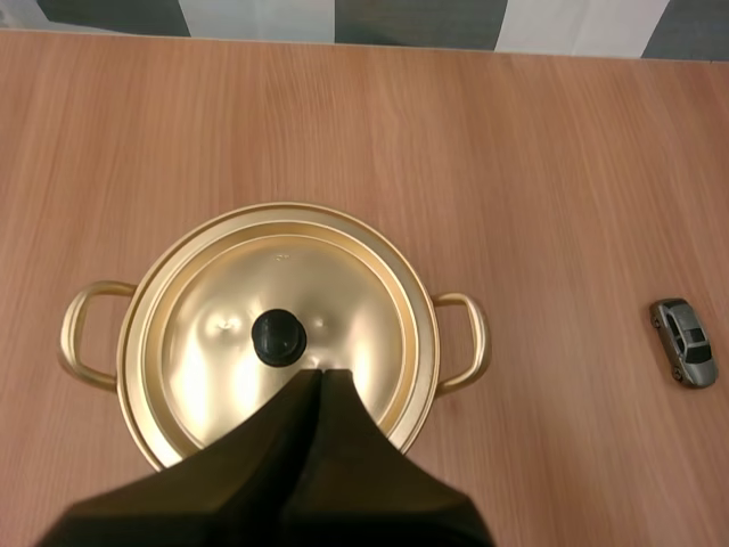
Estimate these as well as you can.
**Give the depth of the pot at x=136, y=361 relative to the camera. In millimetres, please.**
~232 mm.

**Give the depth of point x=120, y=143 relative to the camera. In millimetres, please.**
~351 mm.

**Give the depth of point x=441, y=473 relative to the camera. In millimetres, please.**
~290 mm.

**Give the depth of point x=681, y=197 relative to the camera. In millimetres, please.**
~391 mm.

**Give the depth of point x=606, y=332 relative to the camera. In millimetres, please.**
~338 mm.

**Give the depth of point x=371, y=259 relative to the camera. In millimetres, please.**
~267 mm.

